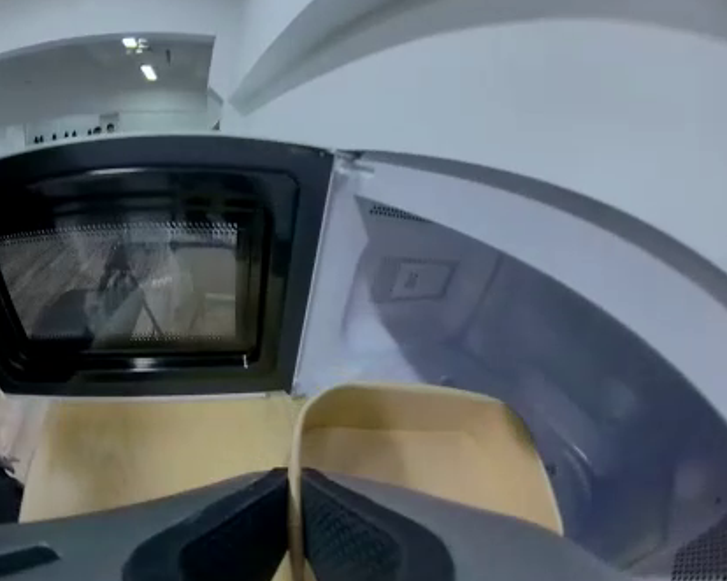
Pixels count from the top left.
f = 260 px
Q1. Report the depth value at pixel (315, 265).
A1. 0.214 meters

Q2. Tell me the distance between pixel (383, 316) and pixel (92, 162).
A2. 0.302 meters

Q3. i need the depth for pixel (315, 511)
A3. 0.078 meters

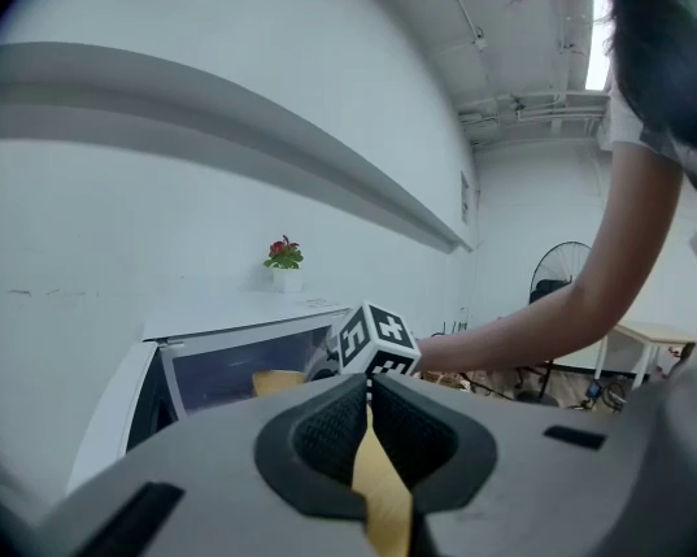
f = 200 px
Q4. Report the depth value at pixel (515, 183).
A4. 2.015 meters

Q5. Tell me the distance between pixel (319, 194) and pixel (491, 313).
A5. 2.641 meters

Q6. i need the depth for pixel (223, 310)
A6. 0.325 meters

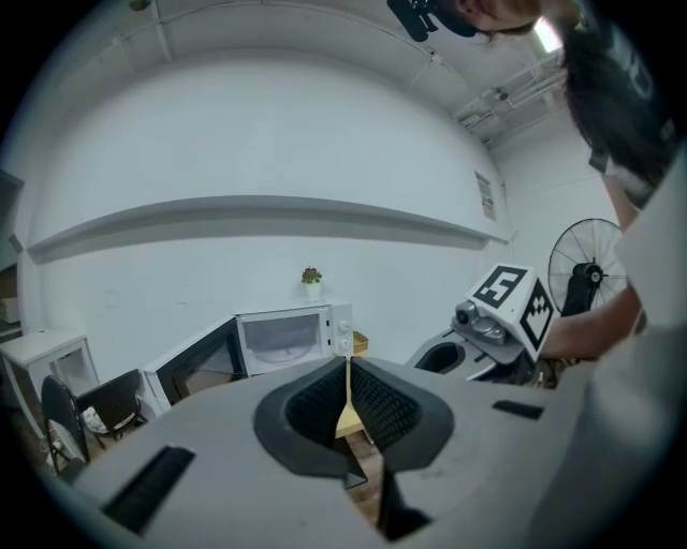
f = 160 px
Q7. Report the depth value at pixel (449, 270).
A7. 1.345 meters

Q8. Tell me the distance between pixel (390, 340) and pixel (245, 146).
A8. 1.517 meters

Q9. i need the depth for pixel (245, 146)
A9. 0.651 meters

